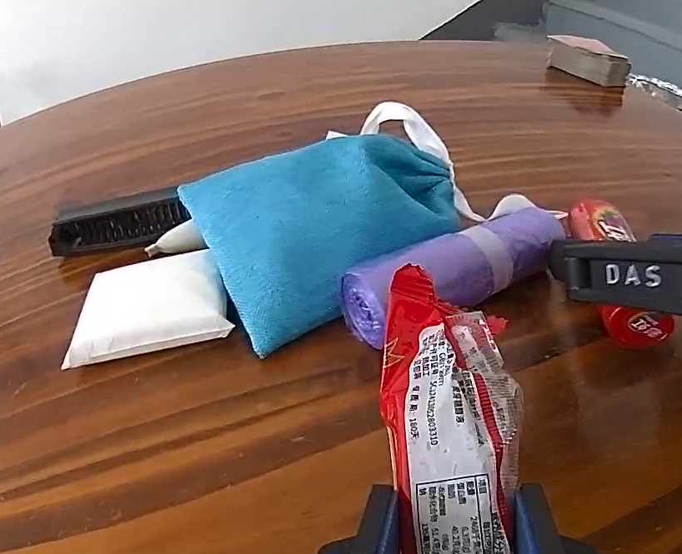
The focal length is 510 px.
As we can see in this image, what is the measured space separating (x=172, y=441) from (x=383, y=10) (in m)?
1.85

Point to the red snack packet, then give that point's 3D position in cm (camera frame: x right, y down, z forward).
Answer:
[456, 480], at (2.4, 4.4, 10.4)

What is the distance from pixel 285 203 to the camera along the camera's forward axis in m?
0.22

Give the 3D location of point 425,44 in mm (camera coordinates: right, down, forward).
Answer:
(104, -338, 683)

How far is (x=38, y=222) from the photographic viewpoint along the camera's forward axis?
1.083 feet

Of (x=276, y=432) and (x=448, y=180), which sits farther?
(x=448, y=180)

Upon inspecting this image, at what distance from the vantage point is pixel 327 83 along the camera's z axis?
1.683ft

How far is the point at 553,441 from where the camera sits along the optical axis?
0.17 m

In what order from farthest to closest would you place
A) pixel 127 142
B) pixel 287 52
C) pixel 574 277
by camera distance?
pixel 287 52
pixel 127 142
pixel 574 277

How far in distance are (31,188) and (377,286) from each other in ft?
1.14

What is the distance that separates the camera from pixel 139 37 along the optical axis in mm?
1553

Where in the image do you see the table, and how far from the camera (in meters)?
(43,446), 0.181 meters

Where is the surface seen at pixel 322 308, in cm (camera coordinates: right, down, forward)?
(-0.8, 1.3, 21.4)

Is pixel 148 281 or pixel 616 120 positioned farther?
pixel 616 120

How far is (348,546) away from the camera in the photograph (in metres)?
0.09

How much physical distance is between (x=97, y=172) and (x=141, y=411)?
0.860 ft

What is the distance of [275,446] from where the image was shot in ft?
0.58

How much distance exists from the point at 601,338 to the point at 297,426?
0.14 meters

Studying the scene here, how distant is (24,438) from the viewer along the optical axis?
0.18 metres
